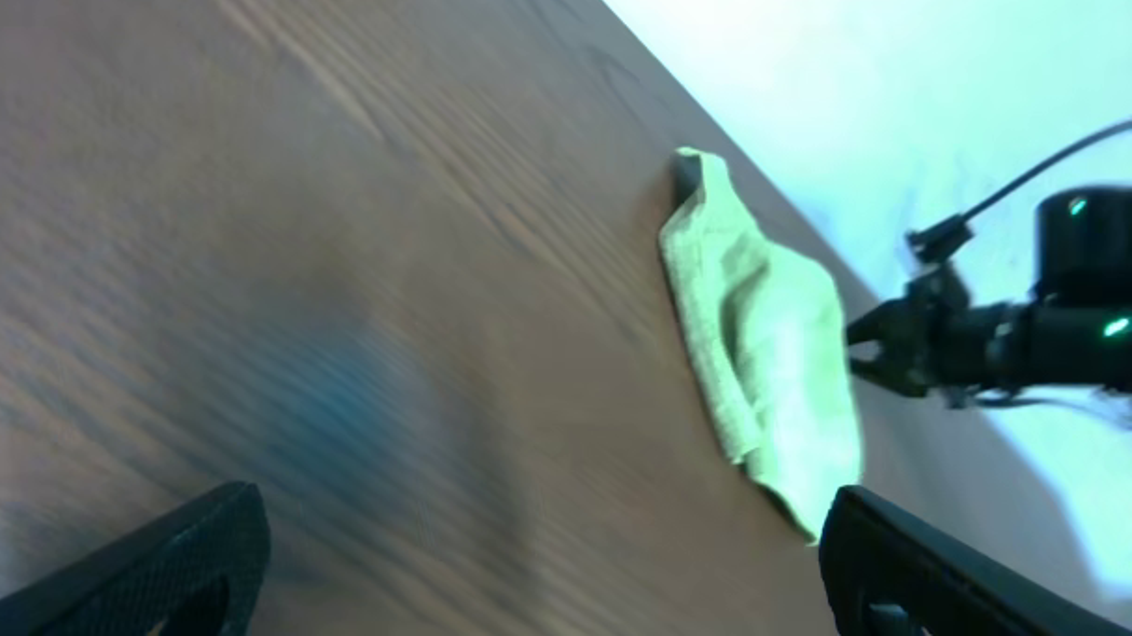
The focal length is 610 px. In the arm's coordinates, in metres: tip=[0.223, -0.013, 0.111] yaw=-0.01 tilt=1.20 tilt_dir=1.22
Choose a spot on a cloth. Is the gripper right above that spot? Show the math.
Cloth: at (756, 293)
Going straight down, the gripper lands at: (252, 607)
Error right in the image ≈ 0.270 m
Error up in the image ≈ 0.219 m
Image right, in the arm's axes = (cos(yaw), sin(yaw)) = (cos(-0.01), sin(-0.01)) = (1.000, -0.010)
Image up, in the arm's axes = (-sin(yaw), cos(yaw)) = (0.010, 1.000)
Move = error right · image right + error up · image up = 0.270 · (1.000, -0.010) + 0.219 · (0.010, 1.000) = (0.272, 0.216) m
Target = tip + move = (0.223, -0.013) + (0.272, 0.216) = (0.495, 0.203) m
Distance to move = √(0.272² + 0.216²) = 0.347 m
Lined up (within 0.02 m)? 0.347 ≥ 0.02, so no
